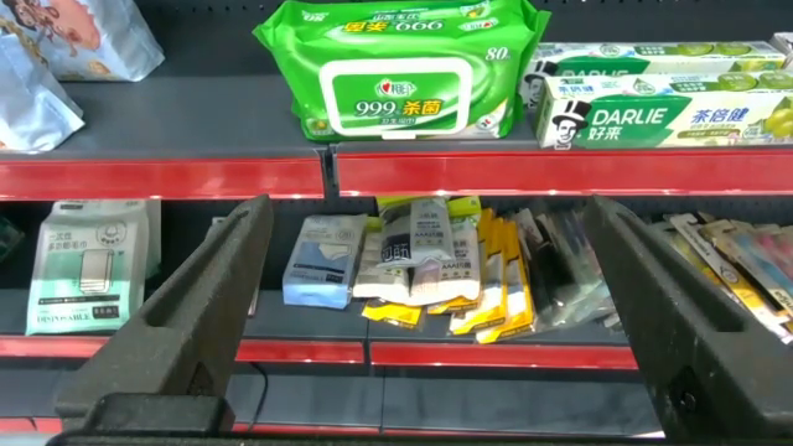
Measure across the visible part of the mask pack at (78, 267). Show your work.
Physical size ~ 19.4 cm
Endpoints: (34, 267), (145, 267)
Size in pixels = 145 - 34 = 111 px
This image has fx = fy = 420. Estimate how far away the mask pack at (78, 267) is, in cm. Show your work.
Distance from the camera = focal length * physical size / size in pixels = 420 * 19.4 / 111 = 73.4 cm
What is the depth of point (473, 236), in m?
0.735
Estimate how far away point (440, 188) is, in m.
0.381
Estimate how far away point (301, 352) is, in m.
0.723
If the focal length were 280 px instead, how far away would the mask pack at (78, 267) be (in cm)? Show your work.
Distance from the camera = focal length * physical size / size in pixels = 280 * 19.4 / 111 = 48.9 cm
